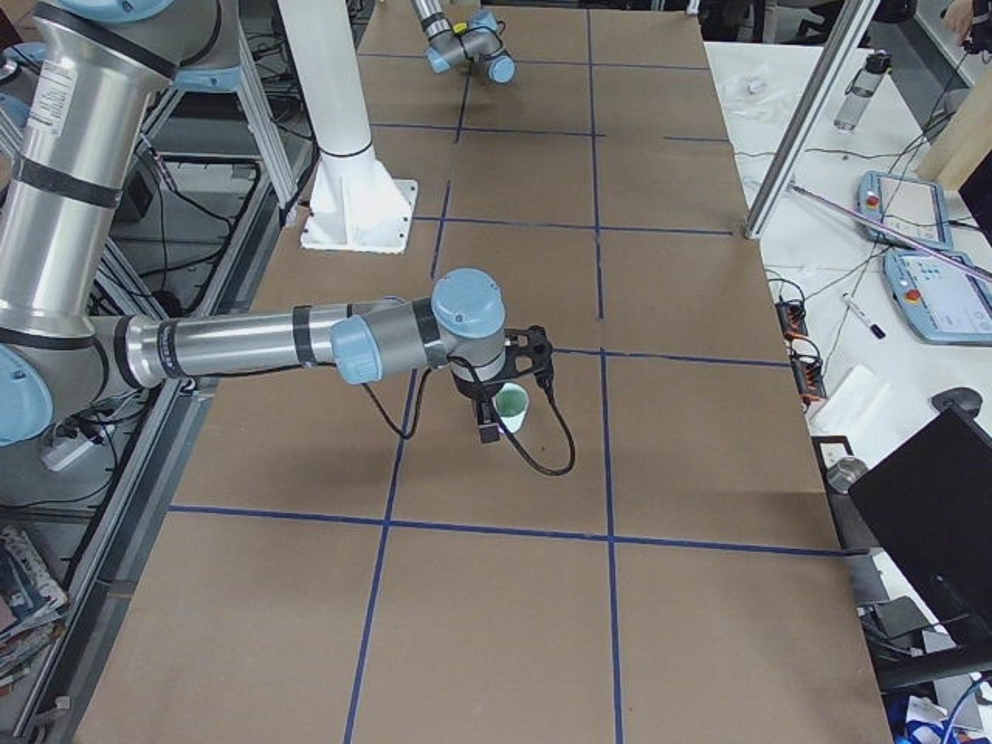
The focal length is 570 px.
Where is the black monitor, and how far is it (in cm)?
(929, 501), 82.4 cm
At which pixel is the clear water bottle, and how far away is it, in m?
(862, 87), 1.819 m
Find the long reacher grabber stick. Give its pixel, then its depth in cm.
(936, 250), 152.2 cm
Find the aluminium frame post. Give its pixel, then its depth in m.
(853, 27), 1.016 m
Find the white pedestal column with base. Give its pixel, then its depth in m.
(358, 205), 1.383 m
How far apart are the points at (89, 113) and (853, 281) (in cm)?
163.8
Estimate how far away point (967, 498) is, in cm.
76.4
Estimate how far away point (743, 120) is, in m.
1.926
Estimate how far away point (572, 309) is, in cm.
130.8
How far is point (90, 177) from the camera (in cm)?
55.2
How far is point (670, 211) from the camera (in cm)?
150.4
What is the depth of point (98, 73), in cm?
52.8
